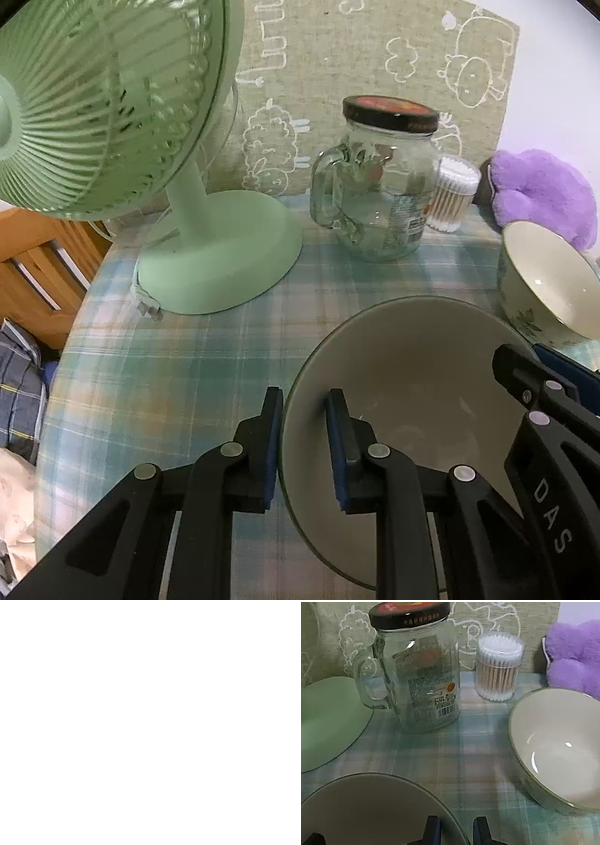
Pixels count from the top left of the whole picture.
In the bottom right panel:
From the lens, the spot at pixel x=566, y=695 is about 20 cm away.
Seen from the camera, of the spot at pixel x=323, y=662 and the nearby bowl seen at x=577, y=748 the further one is the spot at pixel x=323, y=662.
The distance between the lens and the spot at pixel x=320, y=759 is 24 cm.
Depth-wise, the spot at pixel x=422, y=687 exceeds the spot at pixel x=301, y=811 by 9 cm.
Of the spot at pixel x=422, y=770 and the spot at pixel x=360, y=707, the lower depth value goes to the spot at pixel x=422, y=770.
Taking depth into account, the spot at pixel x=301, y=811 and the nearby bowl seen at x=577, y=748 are 24 cm apart.
